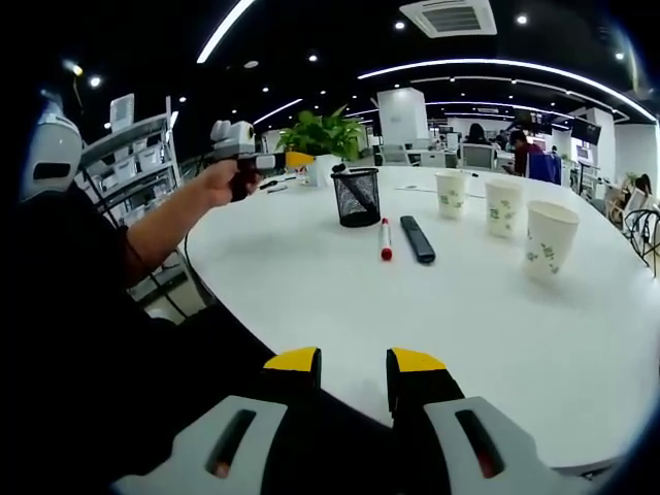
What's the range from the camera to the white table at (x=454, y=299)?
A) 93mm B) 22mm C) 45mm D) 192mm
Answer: D
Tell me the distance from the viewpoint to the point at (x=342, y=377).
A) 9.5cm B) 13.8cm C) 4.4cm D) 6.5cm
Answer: B
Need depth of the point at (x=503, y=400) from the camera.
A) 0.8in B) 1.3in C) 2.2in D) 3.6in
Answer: D
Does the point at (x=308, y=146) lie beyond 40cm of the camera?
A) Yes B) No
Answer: A
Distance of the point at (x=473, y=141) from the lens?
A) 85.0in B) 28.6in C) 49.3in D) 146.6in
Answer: A
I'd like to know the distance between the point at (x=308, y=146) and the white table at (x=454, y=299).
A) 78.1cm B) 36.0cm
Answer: A
